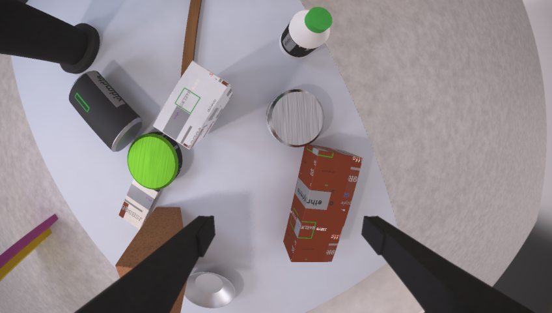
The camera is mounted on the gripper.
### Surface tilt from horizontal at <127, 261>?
90°

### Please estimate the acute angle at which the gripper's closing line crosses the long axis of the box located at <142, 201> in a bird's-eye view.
56°

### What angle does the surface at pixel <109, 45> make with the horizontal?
0°

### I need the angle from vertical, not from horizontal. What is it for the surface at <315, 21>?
90°

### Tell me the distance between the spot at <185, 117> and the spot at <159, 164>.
0.142m

